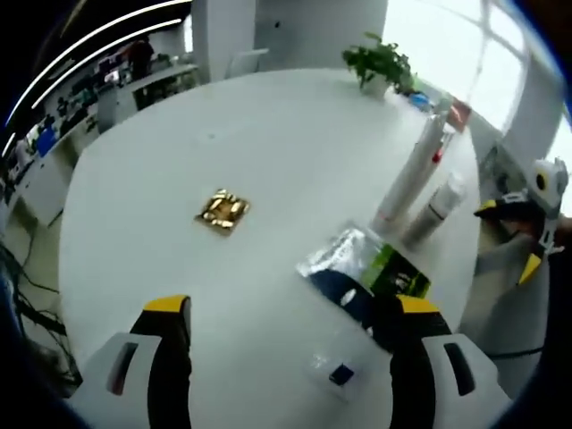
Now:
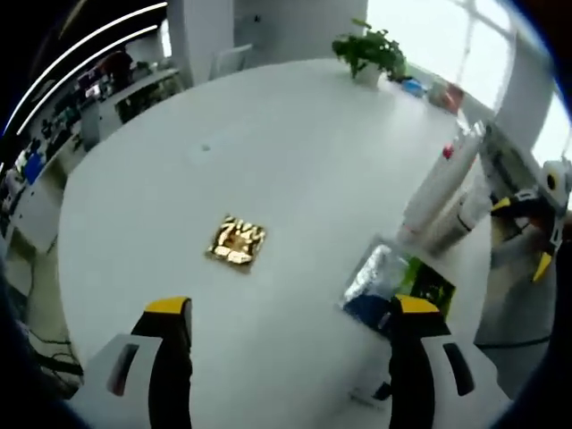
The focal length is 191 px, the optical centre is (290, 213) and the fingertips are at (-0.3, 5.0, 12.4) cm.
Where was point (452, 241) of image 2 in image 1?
[425, 231]
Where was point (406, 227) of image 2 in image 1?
[380, 215]
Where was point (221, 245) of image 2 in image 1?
[209, 211]
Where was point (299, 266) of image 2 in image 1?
[273, 235]
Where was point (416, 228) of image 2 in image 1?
[389, 215]
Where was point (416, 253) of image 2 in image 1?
[389, 241]
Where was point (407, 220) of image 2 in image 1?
[382, 208]
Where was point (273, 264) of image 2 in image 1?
[250, 230]
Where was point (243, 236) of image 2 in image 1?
[230, 207]
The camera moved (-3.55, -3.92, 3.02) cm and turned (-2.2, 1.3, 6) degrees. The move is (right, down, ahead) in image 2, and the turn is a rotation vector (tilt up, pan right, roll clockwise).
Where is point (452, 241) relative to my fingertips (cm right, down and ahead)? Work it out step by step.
In image 1: (425, 231)
Lens distortion: too large to triangulate
Estimated depth ≈ 17.6 cm
Right of the camera ≈ 20.8 cm
Down from the camera ≈ 3.6 cm
From the fingertips = (right, down, depth) − fingertips = (20.8, 3.6, 17.6) − (-0.3, 5.0, 12.4) = (21.1, -1.4, 5.2) cm
Between the fingers? no
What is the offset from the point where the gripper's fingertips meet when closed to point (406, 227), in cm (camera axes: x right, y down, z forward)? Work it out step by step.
In image 1: (380, 215)
Lens distortion: too large to triangulate
Estimated depth ≈ 21.4 cm
Right of the camera ≈ 15.0 cm
Down from the camera ≈ 1.8 cm
From the fingertips = (right, down, depth) − fingertips = (15.0, 1.8, 21.4) − (-0.3, 5.0, 12.4) = (15.3, -3.2, 9.0) cm
Between the fingers? no
